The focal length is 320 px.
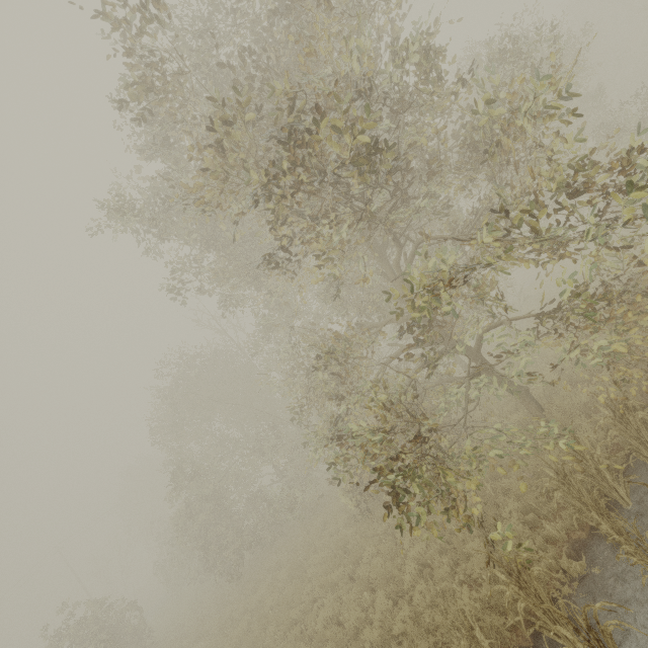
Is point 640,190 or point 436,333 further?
point 436,333

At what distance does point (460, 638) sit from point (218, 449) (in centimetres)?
1629

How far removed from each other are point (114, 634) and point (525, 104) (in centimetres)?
2908

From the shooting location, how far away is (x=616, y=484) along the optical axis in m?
5.76

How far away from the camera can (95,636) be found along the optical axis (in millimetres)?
15820

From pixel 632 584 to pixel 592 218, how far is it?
224 inches

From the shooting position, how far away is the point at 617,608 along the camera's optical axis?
15.8 ft

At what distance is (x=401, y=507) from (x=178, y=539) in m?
18.0

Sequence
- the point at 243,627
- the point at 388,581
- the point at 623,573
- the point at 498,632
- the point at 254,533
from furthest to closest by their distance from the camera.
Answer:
the point at 254,533
the point at 243,627
the point at 388,581
the point at 498,632
the point at 623,573

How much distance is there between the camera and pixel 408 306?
16.1 feet

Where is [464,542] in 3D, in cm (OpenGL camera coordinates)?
(323, -503, -746)

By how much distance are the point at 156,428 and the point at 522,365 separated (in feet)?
67.6

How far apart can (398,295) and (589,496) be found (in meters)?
4.88

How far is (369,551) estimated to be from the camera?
415 inches

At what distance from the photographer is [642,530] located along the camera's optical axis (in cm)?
538

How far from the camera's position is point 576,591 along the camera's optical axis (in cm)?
531

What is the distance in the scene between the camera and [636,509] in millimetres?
5684

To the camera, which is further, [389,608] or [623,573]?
[389,608]

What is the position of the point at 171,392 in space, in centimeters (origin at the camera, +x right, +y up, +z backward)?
(-889, -399, -1891)

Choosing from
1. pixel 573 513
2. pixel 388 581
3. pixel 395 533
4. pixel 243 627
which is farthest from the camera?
pixel 243 627

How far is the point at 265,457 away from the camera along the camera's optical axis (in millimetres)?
18172

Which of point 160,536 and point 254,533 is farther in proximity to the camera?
point 160,536

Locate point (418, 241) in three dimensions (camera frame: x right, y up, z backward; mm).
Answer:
(2122, 1849, -7262)
